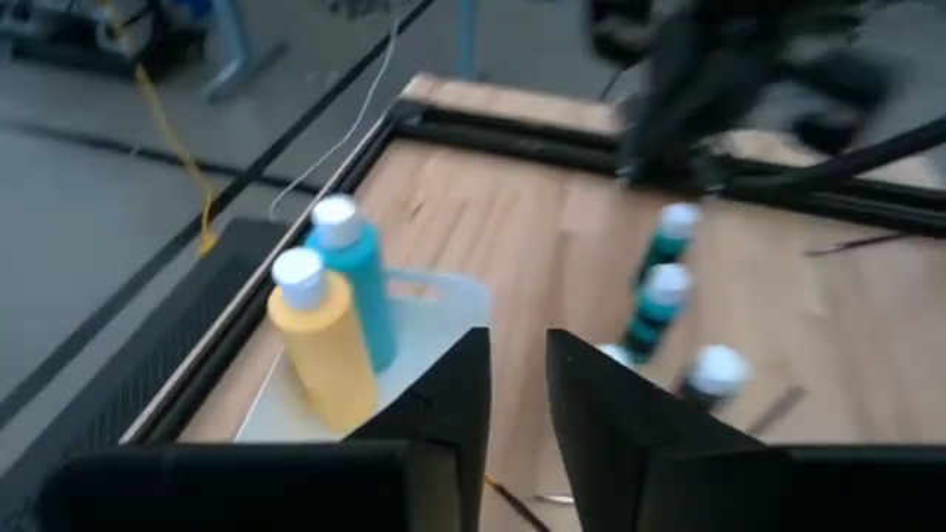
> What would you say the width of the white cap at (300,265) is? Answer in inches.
About 0.9in, judging by the image.
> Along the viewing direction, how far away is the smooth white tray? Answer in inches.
17.8in from the camera.
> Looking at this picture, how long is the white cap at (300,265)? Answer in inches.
That's around 1.4in.
